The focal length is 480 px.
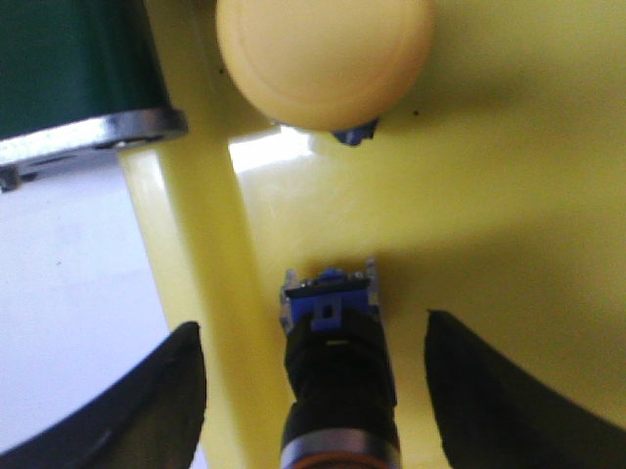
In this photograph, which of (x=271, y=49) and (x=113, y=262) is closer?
(x=271, y=49)

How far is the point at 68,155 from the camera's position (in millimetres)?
116

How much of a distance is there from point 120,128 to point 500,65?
0.391ft

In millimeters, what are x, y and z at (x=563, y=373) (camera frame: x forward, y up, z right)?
(172, -53, 90)

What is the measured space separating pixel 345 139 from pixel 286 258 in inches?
2.42

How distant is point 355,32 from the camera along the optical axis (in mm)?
88

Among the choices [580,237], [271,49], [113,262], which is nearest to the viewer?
[271,49]

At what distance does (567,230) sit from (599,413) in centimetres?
6.8

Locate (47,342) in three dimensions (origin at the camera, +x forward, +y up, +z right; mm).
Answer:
(196, -48, -106)

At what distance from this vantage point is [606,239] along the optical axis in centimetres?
16.2

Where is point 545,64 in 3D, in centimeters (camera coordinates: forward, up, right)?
(15.6, 5.1, 7.5)

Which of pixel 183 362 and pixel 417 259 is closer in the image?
pixel 183 362

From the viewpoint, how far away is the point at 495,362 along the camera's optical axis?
0.289 ft

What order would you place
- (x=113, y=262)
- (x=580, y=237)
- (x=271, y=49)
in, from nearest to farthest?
(x=271, y=49) < (x=580, y=237) < (x=113, y=262)

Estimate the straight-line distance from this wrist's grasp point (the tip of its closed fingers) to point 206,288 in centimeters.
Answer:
5.1

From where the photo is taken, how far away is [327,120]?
9.3 cm

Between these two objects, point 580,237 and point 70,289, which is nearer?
point 580,237

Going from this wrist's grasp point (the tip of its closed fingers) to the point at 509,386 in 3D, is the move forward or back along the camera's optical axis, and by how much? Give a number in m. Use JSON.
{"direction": "back", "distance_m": 0.036}

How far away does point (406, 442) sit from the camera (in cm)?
18.4

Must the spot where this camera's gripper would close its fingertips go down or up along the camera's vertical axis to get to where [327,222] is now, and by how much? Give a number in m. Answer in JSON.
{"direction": "up", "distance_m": 0.032}

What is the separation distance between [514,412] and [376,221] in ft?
0.33

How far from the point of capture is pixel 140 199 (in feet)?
0.48

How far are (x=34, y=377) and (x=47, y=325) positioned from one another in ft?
0.08

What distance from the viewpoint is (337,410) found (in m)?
0.10

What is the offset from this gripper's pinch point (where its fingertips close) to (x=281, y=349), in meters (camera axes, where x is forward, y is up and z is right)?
(0.064, -0.015, -0.014)

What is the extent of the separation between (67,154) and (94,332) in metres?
0.10

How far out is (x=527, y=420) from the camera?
2.75 inches
